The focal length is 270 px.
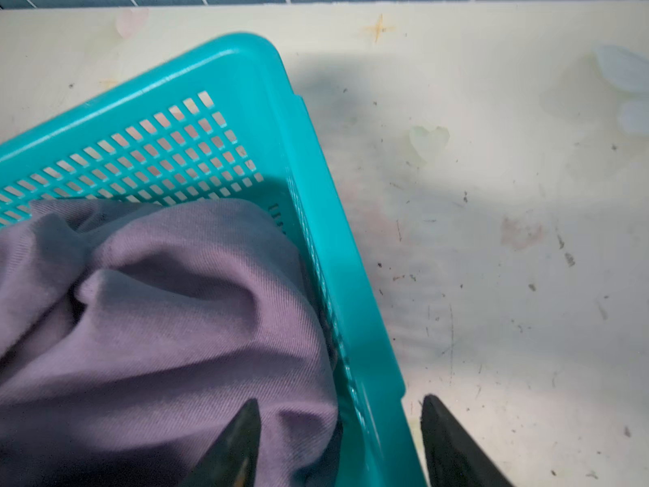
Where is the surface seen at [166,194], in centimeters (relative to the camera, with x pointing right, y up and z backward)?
(-11.8, 3.4, -21.2)

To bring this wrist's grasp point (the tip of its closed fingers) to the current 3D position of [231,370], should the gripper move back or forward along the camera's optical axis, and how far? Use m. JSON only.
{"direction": "forward", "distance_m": 0.042}

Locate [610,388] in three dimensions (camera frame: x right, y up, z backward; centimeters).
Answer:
(17.9, -8.5, -15.9)

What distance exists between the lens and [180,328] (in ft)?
0.43

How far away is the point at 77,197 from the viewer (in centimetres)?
19.8

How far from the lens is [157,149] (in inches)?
7.26

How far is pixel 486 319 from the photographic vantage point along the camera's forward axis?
18.6 cm

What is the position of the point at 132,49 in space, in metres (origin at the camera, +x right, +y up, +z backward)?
(-0.245, 0.232, -0.369)

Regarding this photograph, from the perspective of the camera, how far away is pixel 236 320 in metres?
0.14

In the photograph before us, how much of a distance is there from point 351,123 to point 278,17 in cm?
17.1

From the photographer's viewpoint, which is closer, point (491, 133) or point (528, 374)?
point (528, 374)

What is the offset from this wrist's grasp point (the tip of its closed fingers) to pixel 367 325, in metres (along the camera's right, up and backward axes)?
(0.012, 0.026, -0.003)

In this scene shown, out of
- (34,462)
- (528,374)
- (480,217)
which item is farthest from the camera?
(480,217)

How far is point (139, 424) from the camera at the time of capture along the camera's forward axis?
0.416 feet

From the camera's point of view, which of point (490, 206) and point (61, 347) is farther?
point (490, 206)

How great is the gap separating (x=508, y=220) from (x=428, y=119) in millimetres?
107

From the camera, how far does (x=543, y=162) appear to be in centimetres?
20.8

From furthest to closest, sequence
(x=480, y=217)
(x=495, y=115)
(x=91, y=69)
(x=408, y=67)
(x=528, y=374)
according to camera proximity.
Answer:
(x=91, y=69) > (x=408, y=67) > (x=495, y=115) > (x=480, y=217) > (x=528, y=374)

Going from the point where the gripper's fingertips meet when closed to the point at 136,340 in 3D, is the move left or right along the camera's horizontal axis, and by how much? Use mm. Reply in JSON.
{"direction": "left", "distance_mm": 88}

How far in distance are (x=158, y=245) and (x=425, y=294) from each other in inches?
6.86

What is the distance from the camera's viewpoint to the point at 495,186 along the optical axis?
0.21 metres

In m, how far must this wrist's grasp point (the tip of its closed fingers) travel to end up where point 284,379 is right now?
0.05

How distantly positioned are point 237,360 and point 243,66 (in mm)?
144

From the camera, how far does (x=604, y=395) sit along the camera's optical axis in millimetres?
159

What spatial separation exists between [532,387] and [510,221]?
4.25 inches

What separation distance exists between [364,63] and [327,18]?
0.257 ft

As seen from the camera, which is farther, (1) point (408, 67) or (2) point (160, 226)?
(1) point (408, 67)
